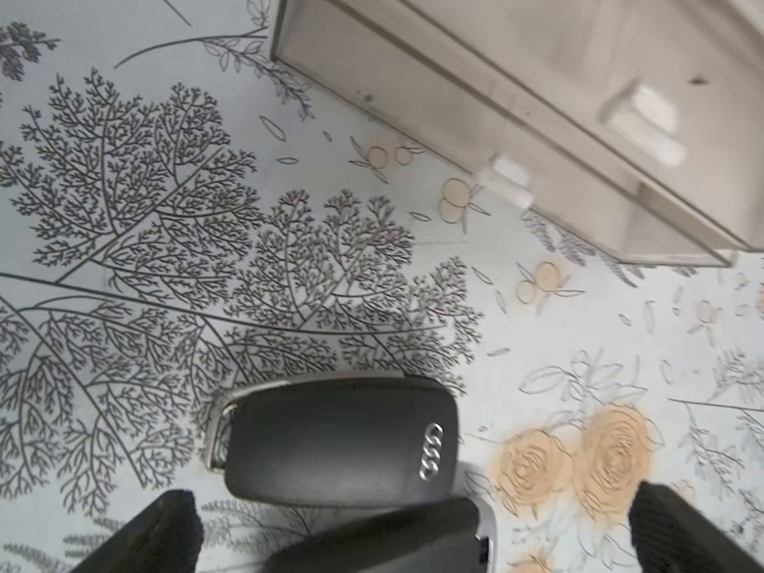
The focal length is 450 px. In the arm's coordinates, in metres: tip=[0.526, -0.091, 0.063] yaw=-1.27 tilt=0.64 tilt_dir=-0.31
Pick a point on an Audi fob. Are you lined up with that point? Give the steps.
Audi fob: at (335, 441)
Going straight down, the gripper lands at: (362, 450)
Error right in the image ≈ -0.008 m
Error up in the image ≈ 0.002 m
Image right, in the arm's axes = (cos(yaw), sin(yaw)) = (cos(-1.27), sin(-1.27)) = (0.296, -0.955)
Image up, in the arm's axes = (-sin(yaw), cos(yaw)) = (0.955, 0.296)
Move = error right × image right + error up × image up = -0.008 × (0.296, -0.955) + 0.002 × (0.955, 0.296) = (0.000, 0.008) m
Target = tip + move = (0.526, -0.091) + (0.000, 0.008) = (0.526, -0.083) m
Length of the move = √(0.000² + 0.008²) = 0.008 m
Lined up (within 0.02 m)? 0.008 < 0.02, so yes
